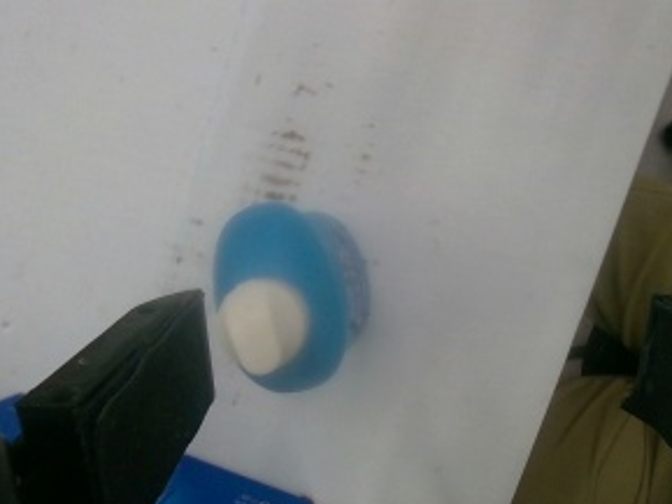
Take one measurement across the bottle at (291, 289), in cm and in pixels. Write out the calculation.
True size ~ 7.9 cm
Opposite edges: (291, 207), (291, 389)
Size in the image = 389 - 207 = 182 px
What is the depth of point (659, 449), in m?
0.474
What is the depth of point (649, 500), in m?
0.473
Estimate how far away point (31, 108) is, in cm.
37.5
